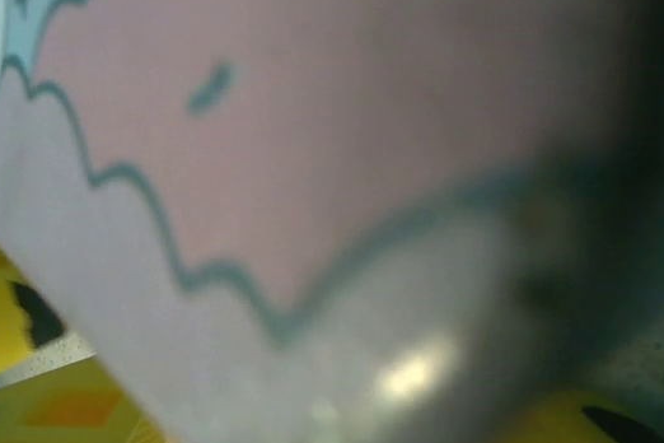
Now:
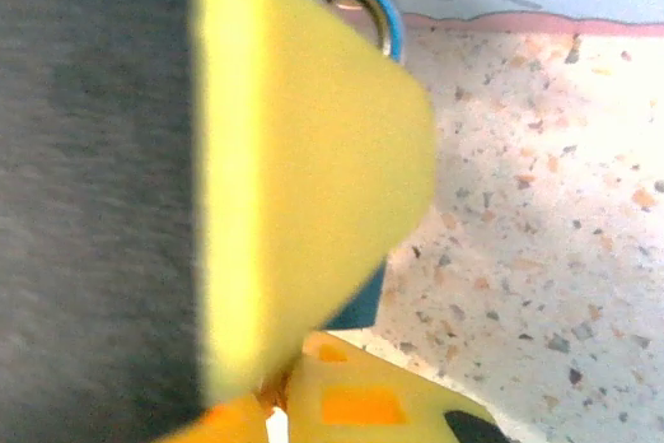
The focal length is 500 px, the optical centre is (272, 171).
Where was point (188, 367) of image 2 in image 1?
moved
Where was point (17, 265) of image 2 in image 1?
out of view
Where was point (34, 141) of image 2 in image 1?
out of view
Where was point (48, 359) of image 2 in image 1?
out of view
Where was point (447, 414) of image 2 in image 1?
on the gripper
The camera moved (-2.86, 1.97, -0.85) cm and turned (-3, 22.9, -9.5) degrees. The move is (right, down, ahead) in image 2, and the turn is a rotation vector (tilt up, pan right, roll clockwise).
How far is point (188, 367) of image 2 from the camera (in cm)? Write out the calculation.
In image 1: it moved, so can't triangulate
Depth ≈ 3.8 cm
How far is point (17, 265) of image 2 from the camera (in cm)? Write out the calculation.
In image 1: out of view, so can't triangulate
Depth ≈ 3.3 cm
